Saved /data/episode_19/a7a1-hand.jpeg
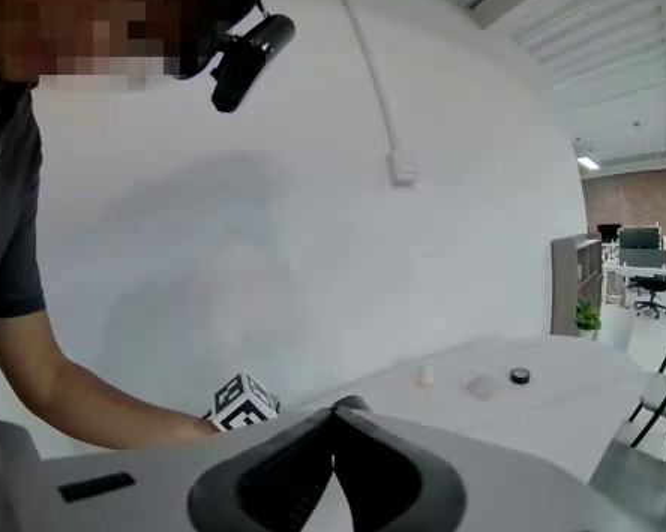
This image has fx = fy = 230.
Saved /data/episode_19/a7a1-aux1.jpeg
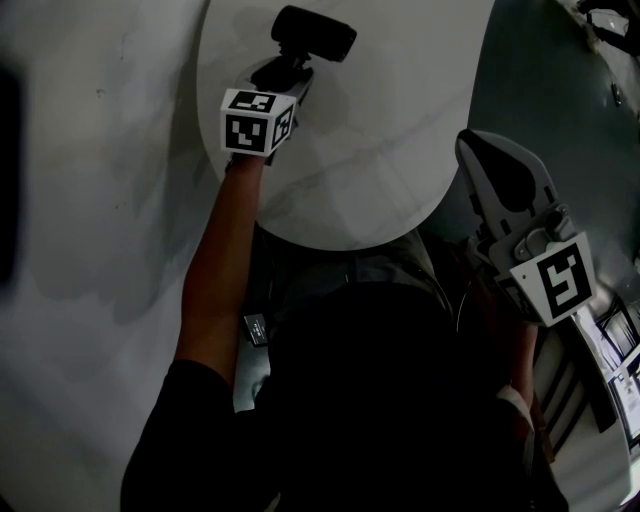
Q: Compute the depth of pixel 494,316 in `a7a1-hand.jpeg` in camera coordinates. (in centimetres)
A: 77.2
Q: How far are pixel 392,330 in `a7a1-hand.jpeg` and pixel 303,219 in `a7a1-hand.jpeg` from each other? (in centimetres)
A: 39.4
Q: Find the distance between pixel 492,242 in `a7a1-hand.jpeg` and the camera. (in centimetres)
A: 76.7
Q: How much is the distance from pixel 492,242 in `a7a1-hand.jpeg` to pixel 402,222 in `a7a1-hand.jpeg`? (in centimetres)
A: 42.8
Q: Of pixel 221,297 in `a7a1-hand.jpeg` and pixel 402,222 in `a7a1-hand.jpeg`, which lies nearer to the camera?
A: pixel 221,297 in `a7a1-hand.jpeg`
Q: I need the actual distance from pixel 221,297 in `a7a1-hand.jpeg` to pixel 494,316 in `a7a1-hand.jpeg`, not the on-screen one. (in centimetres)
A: 95.5
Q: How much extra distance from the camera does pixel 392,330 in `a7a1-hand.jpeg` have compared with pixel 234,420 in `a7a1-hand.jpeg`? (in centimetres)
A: 38.1
